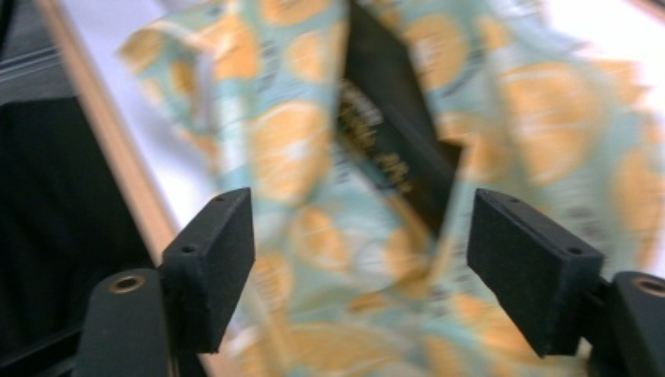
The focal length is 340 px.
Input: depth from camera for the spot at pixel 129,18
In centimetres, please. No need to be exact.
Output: It's 29 centimetres away.
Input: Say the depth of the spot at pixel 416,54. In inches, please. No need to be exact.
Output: The spot at pixel 416,54 sits about 8 inches away.
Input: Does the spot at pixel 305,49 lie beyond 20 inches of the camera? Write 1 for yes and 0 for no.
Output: 0
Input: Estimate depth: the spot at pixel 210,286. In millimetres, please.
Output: 71 millimetres from the camera.
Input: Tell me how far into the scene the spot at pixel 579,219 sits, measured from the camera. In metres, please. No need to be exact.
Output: Approximately 0.13 metres.
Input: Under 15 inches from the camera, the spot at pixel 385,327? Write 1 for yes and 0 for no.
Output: 1
